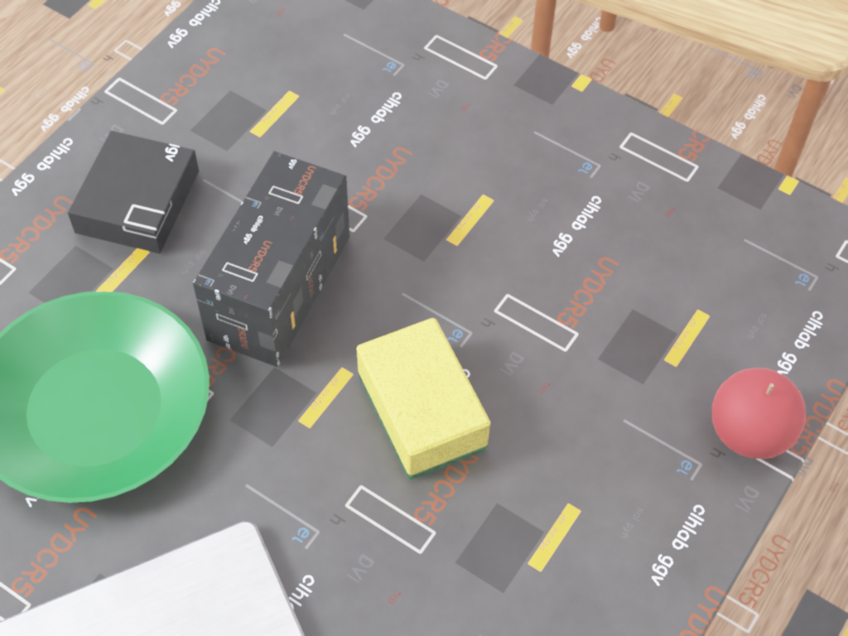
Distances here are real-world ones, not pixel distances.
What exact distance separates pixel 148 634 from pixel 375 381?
0.216 m

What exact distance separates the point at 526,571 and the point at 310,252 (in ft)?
0.850

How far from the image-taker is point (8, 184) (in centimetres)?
102.5

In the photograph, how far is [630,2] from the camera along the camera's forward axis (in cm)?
176.4

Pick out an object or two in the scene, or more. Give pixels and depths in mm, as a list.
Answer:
- box [134,191]: 989 mm
- plate [96,395]: 924 mm

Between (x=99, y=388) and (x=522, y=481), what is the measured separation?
29.6 centimetres

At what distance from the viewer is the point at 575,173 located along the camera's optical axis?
3.406 feet

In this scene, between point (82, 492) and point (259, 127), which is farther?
point (259, 127)

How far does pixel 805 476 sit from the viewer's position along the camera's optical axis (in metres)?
1.909

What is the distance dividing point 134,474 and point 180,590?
0.086 m

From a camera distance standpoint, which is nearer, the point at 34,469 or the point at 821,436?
the point at 34,469

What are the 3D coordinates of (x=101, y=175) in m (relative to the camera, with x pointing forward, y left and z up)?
(0.996, 0.239, 0.105)

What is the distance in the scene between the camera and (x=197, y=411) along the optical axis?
0.897m

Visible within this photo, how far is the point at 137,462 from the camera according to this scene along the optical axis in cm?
89.1

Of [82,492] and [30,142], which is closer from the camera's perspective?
[82,492]

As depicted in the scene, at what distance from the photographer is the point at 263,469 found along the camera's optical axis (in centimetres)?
90.0

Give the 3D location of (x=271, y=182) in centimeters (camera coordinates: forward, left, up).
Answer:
(93.4, 10.6, 9.4)

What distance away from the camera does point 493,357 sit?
0.949 m
